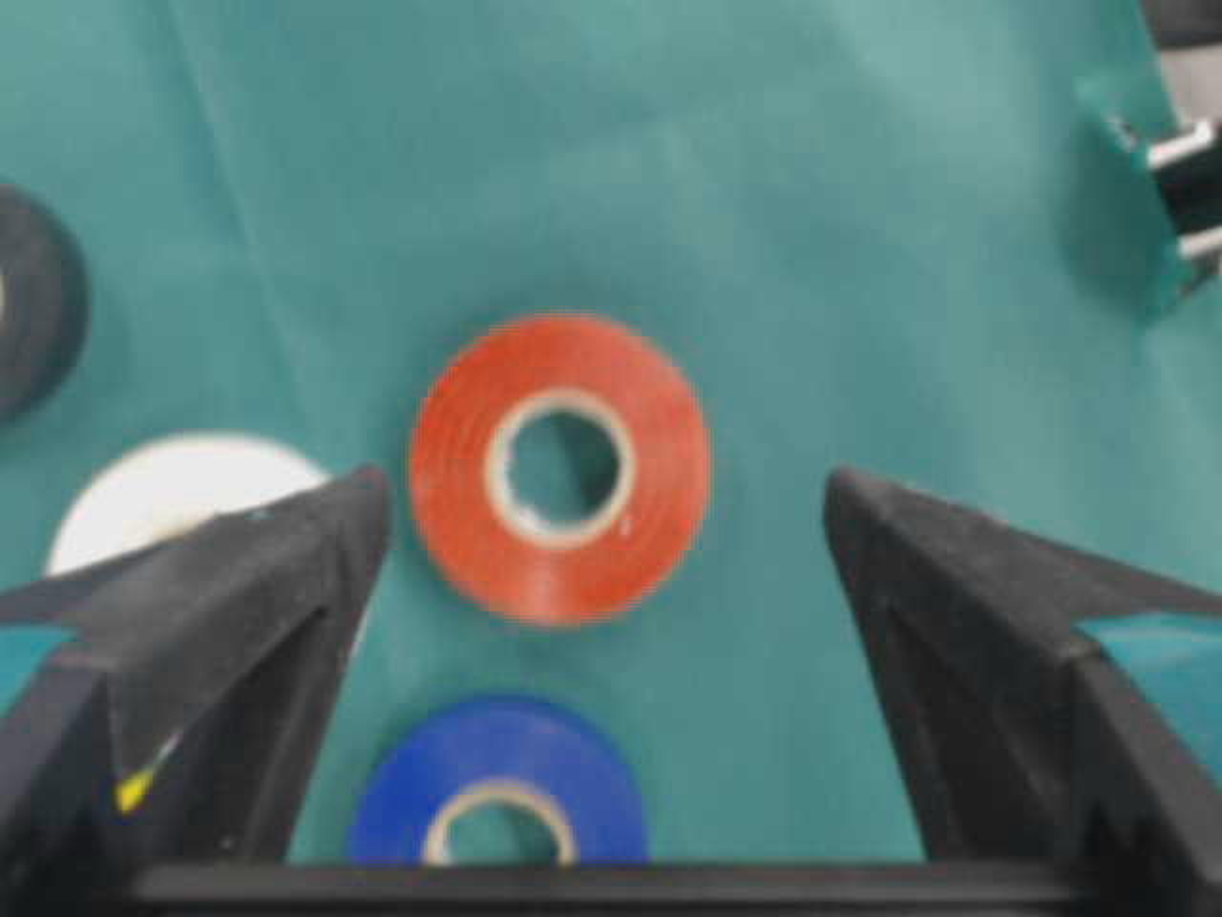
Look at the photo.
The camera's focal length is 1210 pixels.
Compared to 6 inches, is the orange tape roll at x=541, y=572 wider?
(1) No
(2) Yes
(1)
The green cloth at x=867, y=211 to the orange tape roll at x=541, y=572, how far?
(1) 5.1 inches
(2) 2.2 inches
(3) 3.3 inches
(1)
